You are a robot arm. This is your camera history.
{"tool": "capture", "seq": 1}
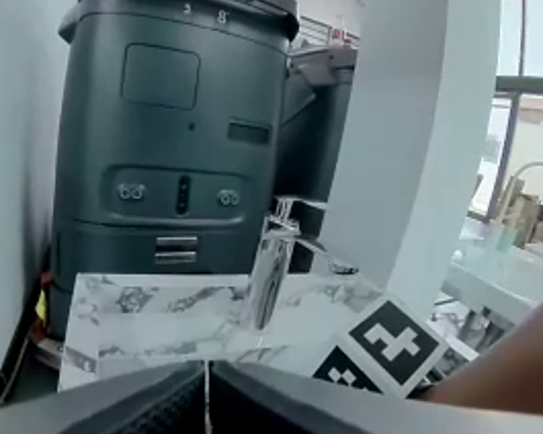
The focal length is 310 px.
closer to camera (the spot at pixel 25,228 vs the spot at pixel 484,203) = The spot at pixel 25,228.
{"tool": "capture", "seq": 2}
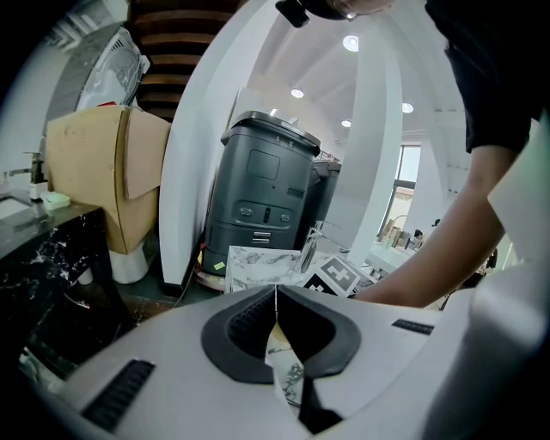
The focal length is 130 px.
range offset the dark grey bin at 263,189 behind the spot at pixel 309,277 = 461 mm.
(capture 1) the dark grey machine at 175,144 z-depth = 626 mm.
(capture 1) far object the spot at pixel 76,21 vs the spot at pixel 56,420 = The spot at pixel 76,21.
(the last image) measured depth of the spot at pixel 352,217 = 582 mm.
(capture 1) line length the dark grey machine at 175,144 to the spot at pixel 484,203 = 5852 mm.
